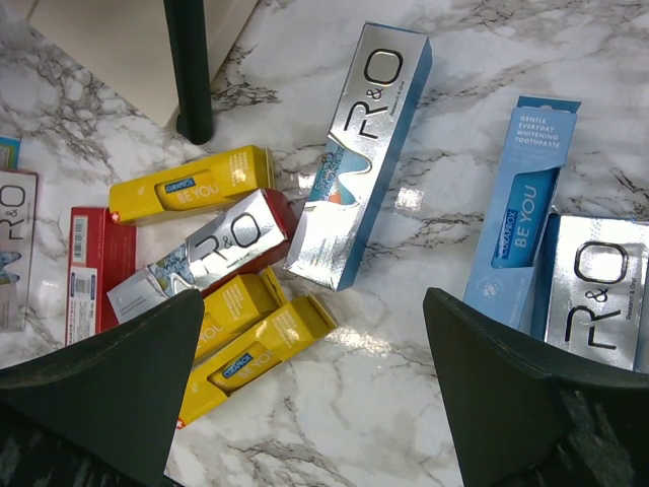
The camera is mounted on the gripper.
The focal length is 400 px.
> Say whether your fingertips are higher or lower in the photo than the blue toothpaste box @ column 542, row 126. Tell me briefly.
In the photo, the fingertips appear lower than the blue toothpaste box @ column 542, row 126.
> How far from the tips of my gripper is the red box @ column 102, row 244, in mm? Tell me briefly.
Distance is 298 millimeters.
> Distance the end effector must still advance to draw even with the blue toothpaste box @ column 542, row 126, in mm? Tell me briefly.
Still 131 millimeters.
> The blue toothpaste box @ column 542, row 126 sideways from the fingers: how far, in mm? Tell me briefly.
That's 140 millimeters to the right.
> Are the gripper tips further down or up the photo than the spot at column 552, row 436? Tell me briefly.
In the photo, the gripper tips appear further up.
